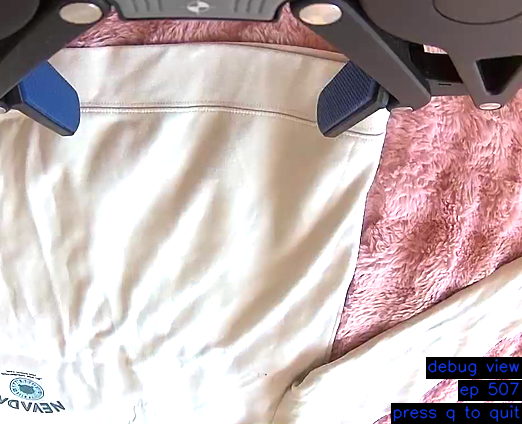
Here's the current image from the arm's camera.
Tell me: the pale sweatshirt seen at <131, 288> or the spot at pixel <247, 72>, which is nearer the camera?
the spot at pixel <247, 72>
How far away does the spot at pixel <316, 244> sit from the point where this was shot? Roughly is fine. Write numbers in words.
thirty-four centimetres
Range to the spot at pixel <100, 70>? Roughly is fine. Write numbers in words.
twenty-seven centimetres
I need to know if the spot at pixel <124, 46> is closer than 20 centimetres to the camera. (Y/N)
N
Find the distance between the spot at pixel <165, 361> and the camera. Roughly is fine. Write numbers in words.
forty centimetres
